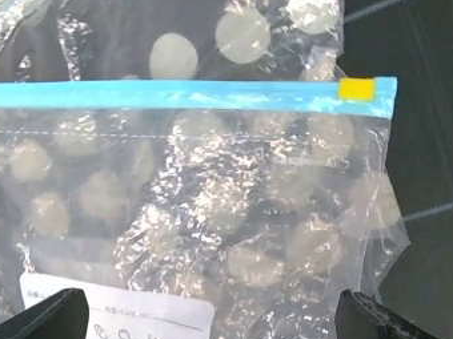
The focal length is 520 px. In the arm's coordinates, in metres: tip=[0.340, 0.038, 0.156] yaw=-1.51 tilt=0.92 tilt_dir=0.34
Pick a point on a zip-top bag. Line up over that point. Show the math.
Zip-top bag: pixel (179, 267)
Spot straight below the gripper: (297, 275)
Gap right in the image ≈ -0.064 m
Gap up in the image ≈ 0.003 m
Image right, in the arm's axes = (cos(yaw), sin(yaw)) = (cos(-1.51), sin(-1.51)) = (0.061, -0.998)
Image up, in the arm's axes = (-sin(yaw), cos(yaw)) = (0.998, 0.061)
Move = gap right × image right + gap up × image up = -0.064 × (0.061, -0.998) + 0.003 × (0.998, 0.061) = (-0.001, 0.064) m
New position = tip + move = (0.340, 0.038) + (-0.001, 0.064) = (0.339, 0.102) m
Length of the move = √((-0.001)² + 0.064²) = 0.064 m
Lined up to begin with (within 0.02 m)? 0.064 ≥ 0.02, so no
